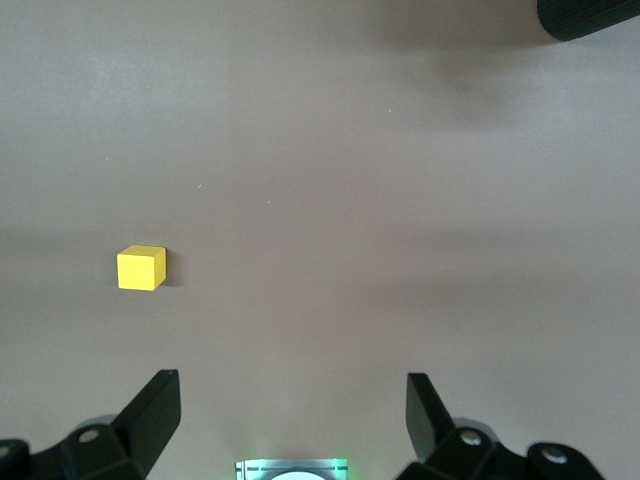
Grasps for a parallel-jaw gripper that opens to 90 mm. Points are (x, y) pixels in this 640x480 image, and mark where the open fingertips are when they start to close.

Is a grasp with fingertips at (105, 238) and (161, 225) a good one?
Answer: No

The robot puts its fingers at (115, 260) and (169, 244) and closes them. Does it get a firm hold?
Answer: Yes

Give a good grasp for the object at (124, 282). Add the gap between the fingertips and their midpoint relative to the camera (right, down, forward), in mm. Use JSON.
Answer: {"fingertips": [[114, 266], [175, 265]], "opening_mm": 88, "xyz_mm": [-254, 35, 553]}

